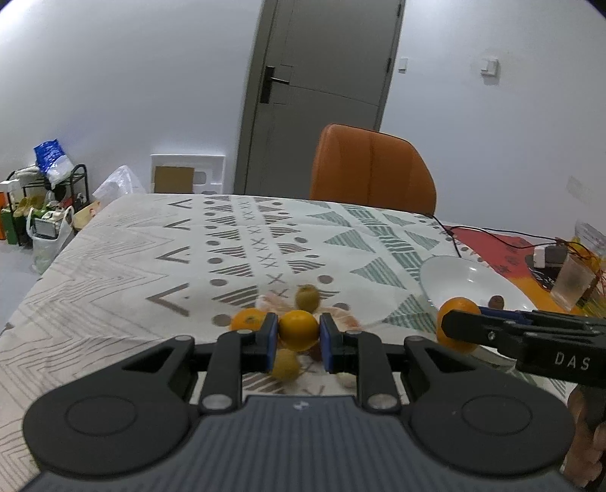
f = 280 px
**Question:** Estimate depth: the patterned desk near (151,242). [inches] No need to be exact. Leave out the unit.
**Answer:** 13

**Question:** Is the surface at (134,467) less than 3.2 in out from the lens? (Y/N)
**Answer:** Y

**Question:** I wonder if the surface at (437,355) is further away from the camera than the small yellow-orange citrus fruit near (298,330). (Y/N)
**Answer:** N

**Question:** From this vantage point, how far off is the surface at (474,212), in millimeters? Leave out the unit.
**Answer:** 1042

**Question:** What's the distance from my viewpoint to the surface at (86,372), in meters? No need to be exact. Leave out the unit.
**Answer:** 0.16

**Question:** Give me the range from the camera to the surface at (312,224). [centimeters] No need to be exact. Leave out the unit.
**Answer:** 47

